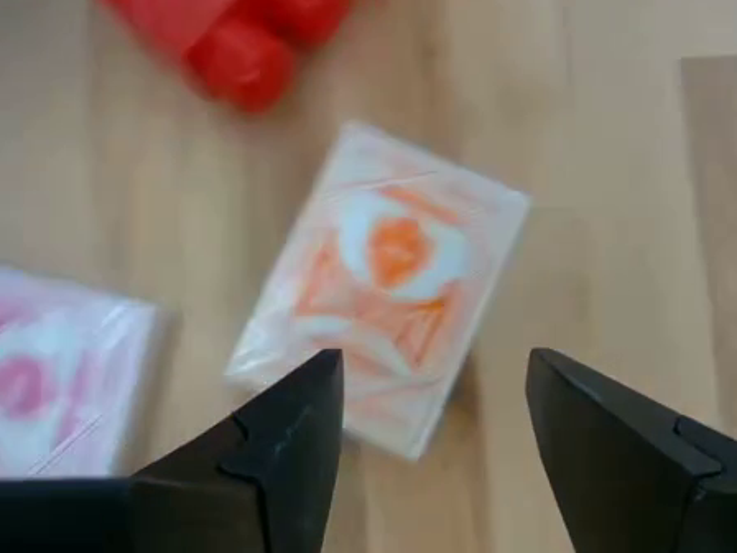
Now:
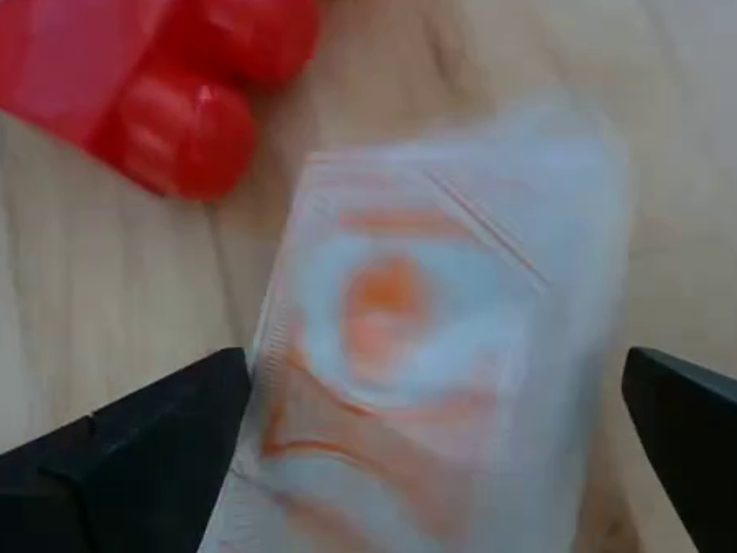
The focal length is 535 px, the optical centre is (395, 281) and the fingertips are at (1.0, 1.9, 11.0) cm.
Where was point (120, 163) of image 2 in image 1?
[203, 75]
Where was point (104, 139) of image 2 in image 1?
[196, 55]
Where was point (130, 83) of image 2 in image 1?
[218, 22]
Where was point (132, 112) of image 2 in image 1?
[216, 43]
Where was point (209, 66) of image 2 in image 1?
[271, 22]
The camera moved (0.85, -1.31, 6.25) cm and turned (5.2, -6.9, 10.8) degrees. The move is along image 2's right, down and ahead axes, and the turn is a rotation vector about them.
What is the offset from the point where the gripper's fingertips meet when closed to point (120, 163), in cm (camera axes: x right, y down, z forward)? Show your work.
Match in image 1: (203, 75)
Lens distortion: small
Corrected for the turn = (203, 75) rotated by (-5.2, 6.9, -10.8) degrees = (249, 166)
Shift in x = 249 − 120 = 129 px
Pixels from centre = 249 − 395 = -146 px
Depth = (focal length × move right − pixels from centre × move ahead) ÷ shift = (535 × 0.85 − (-146) × 6.25) ÷ 129 = (454.75 − (-912.5)) ÷ 129 = 1367.25 ÷ 129 = 10.6 cm
Right of the camera = (x − centre x) × depth ÷ focal length = (120 − 395) × 10.6 ÷ 535 = -5.4 cm
Down from the camera = (y − centre y) × depth ÷ focal length = (163 − 281) × 10.6 ÷ 535 = -2.3 cm
Offset = (right, down, depth) − fingertips = (-5.4, -2.3, 10.6) − (1.0, 1.9, 11.0) = (-6.4, -4.2, -0.4) cm
Between the fingers? no
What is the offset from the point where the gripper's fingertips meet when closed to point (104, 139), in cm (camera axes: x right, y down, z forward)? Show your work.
Match in image 1: (196, 55)
Lens distortion: small
Corrected for the turn = (196, 55) rotated by (-5.2, 6.9, -10.8) degrees = (240, 150)
Shift in x = 240 − 104 = 136 px
Pixels from centre = 240 − 395 = -155 px
Depth = (focal length × move right − pixels from centre × move ahead) ÷ shift = (535 × 0.85 − (-155) × 6.25) ÷ 136 = (454.75 − (-968.75)) ÷ 136 = 1423.5 ÷ 136 = 10.5 cm
Right of the camera = (x − centre x) × depth ÷ focal length = (104 − 395) × 10.5 ÷ 535 = -5.7 cm
Down from the camera = (y − centre y) × depth ÷ focal length = (139 − 281) × 10.5 ÷ 535 = -2.8 cm
Offset = (right, down, depth) − fingertips = (-5.7, -2.8, 10.5) − (1.0, 1.9, 11.0) = (-6.7, -4.7, -0.5) cm
Between the fingers? no
